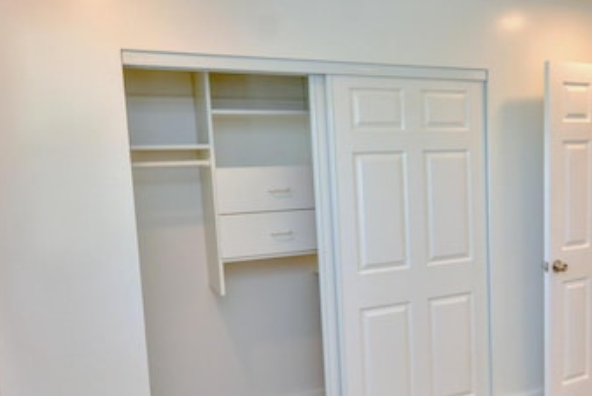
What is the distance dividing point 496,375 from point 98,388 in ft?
6.77

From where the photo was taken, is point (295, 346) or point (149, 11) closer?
point (149, 11)

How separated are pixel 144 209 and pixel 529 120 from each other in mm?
2137

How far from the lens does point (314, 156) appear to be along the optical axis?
115 inches

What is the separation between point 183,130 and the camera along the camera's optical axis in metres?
3.26

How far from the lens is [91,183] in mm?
2484

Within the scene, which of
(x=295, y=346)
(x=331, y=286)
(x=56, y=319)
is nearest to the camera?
(x=56, y=319)

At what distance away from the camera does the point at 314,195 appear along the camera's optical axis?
314 cm

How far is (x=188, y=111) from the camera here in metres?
3.26

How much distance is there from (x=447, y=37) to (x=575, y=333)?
178 centimetres

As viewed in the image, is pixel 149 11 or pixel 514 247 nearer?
pixel 149 11

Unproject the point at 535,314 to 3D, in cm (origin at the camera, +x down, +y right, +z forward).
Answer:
(68, 140, 329)

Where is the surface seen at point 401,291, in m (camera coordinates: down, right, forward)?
(0.48, 0.55, 3.01)

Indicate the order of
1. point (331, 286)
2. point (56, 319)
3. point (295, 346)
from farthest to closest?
1. point (295, 346)
2. point (331, 286)
3. point (56, 319)

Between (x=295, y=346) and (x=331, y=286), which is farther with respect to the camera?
(x=295, y=346)

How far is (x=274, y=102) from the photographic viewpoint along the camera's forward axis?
11.2 feet

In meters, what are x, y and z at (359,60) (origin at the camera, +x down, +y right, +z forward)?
(-0.65, 0.31, 2.86)

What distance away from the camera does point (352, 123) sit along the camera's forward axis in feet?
9.50

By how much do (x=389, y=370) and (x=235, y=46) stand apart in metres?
1.74

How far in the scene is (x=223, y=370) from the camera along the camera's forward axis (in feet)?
11.3

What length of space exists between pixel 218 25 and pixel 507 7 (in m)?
1.56

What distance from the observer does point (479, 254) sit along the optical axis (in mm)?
3152

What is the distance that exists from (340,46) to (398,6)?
1.25 ft
